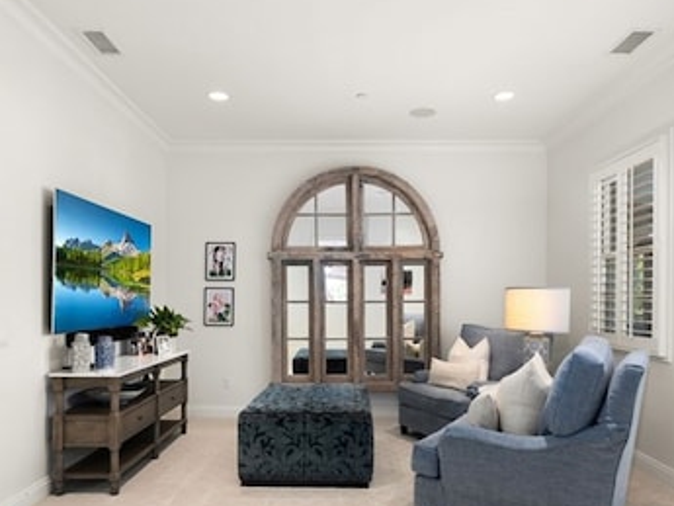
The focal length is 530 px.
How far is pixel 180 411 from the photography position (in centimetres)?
497

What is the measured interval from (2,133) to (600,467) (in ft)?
11.3

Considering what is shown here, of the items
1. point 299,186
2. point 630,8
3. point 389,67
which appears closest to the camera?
point 630,8

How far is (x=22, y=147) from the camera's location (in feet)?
10.1

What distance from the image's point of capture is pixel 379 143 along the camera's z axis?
218 inches

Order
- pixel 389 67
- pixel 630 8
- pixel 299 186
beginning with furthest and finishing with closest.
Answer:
1. pixel 299 186
2. pixel 389 67
3. pixel 630 8

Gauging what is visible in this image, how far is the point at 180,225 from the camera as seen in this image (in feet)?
18.4

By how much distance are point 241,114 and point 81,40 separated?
1.54 meters

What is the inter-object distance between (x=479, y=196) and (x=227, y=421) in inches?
138

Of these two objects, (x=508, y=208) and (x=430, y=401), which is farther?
(x=508, y=208)

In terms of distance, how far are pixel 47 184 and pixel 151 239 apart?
64.7 inches

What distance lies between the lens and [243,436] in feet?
11.1

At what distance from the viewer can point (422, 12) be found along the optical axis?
10.0 feet

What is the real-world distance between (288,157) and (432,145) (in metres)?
1.51

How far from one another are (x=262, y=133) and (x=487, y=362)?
3.08m

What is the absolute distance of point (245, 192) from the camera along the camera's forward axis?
5603 millimetres

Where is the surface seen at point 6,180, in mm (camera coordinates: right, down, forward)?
(-1797, -381, 2927)

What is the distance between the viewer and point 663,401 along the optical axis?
3.45 meters

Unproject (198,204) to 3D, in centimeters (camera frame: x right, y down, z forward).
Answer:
(-146, -49, 561)

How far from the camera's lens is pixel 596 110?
14.5 ft

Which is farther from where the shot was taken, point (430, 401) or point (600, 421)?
point (430, 401)

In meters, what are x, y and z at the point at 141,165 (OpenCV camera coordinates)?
(-1.79, -0.79, 4.92)

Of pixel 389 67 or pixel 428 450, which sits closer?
pixel 428 450
